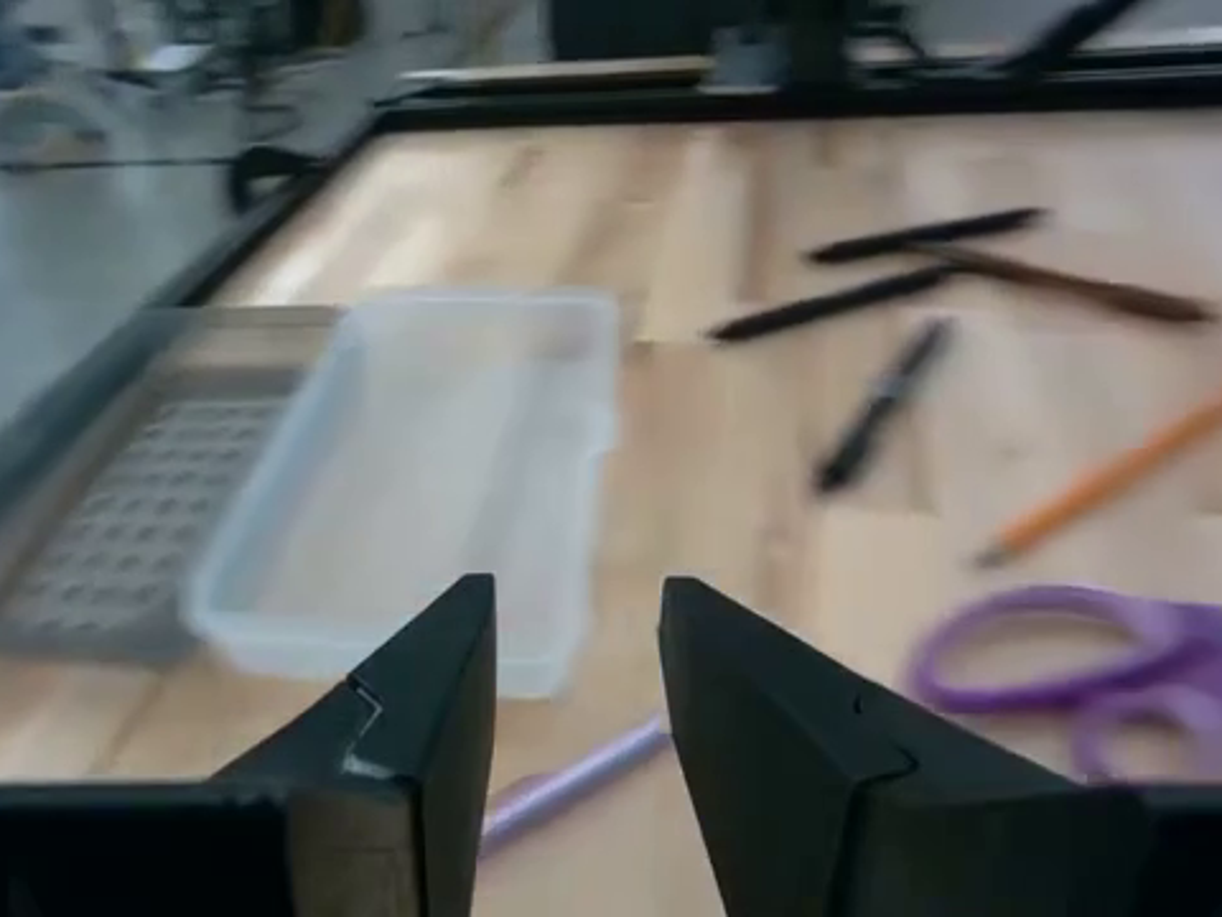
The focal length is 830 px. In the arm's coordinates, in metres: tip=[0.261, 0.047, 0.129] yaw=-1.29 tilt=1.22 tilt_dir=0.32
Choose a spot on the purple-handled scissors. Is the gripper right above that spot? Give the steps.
Purple-handled scissors: at (1190, 676)
Spot straight below the gripper: below the picture
Offset right in the picture: about 0.164 m
Offset up in the picture: about 0.063 m
Picture right, in the arm's axes = (cos(yaw), sin(yaw)) = (cos(-1.29), sin(-1.29)) = (0.277, -0.961)
Picture up, in the arm's axes = (-sin(yaw), cos(yaw)) = (0.961, 0.277)
Move = offset right * picture right + offset up * picture up = 0.164 * (0.277, -0.961) + 0.063 * (0.961, 0.277) = (0.106, -0.140) m
Target = tip + move = (0.261, 0.047) + (0.106, -0.140) = (0.367, -0.093) m
Length of the move = sqrt(0.106^2 + (-0.140)^2) = 0.176 m
Lined up (within 0.02 m)? 0.176 >= 0.02, so no
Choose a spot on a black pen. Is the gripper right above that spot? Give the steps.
Black pen: at (894, 385)
Spot straight below the gripper: below the picture
Offset right in the picture: about 0.132 m
Offset up in the picture: about 0.200 m
Picture right, in the arm's axes = (cos(yaw), sin(yaw)) = (cos(-1.29), sin(-1.29)) = (0.277, -0.961)
Picture up, in the arm's axes = (-sin(yaw), cos(yaw)) = (0.961, 0.277)
Move = offset right * picture right + offset up * picture up = 0.132 * (0.277, -0.961) + 0.200 * (0.961, 0.277) = (0.229, -0.071) m
Target = tip + move = (0.261, 0.047) + (0.229, -0.071) = (0.490, -0.024) m
Length of the move = sqrt(0.229^2 + (-0.071)^2) = 0.240 m
Lined up (within 0.02 m)? 0.240 >= 0.02, so no
